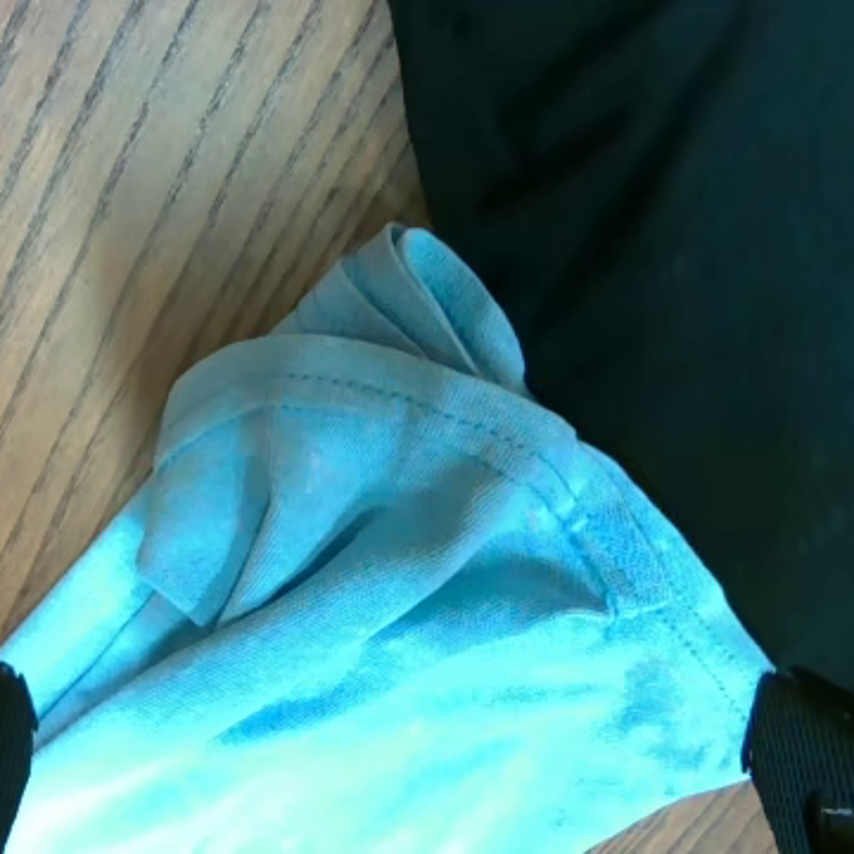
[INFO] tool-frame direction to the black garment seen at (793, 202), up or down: up
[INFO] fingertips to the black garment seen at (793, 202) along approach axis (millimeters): 104
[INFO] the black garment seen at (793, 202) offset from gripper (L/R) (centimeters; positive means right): 8.9
